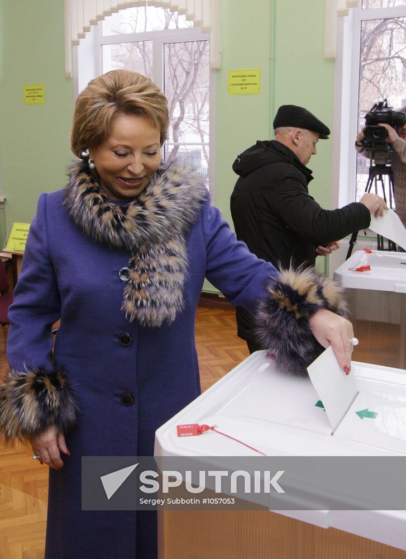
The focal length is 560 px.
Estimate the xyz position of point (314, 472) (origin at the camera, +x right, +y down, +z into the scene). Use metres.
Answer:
(0.14, 0.25, 0.73)

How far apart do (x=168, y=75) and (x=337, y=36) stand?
64.4 inches

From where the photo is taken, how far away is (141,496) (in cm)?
123

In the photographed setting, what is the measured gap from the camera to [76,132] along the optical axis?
3.69 feet

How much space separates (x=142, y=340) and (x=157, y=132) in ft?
1.40

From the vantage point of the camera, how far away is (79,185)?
1160 millimetres

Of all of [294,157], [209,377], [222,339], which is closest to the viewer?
[294,157]

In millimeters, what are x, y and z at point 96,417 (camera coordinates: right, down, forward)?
(-228, 296, 1211)

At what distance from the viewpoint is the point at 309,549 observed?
722mm

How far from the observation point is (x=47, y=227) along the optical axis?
1.16 metres

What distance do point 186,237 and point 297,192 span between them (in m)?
0.99

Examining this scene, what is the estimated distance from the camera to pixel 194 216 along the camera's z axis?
3.90 feet

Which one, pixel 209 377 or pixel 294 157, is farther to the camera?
pixel 209 377

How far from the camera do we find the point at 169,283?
1.12 meters

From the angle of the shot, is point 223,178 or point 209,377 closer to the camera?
point 209,377

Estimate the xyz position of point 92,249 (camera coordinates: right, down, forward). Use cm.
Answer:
(-22, -6, 114)

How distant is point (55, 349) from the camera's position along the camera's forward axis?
1238 mm

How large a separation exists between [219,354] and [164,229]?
2.80 meters

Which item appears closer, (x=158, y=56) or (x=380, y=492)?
(x=380, y=492)

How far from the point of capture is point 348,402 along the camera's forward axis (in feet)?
3.02

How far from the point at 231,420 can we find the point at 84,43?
5075 mm

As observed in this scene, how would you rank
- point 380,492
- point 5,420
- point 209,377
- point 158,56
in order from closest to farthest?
point 380,492
point 5,420
point 209,377
point 158,56

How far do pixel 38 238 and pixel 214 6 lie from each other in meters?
3.77
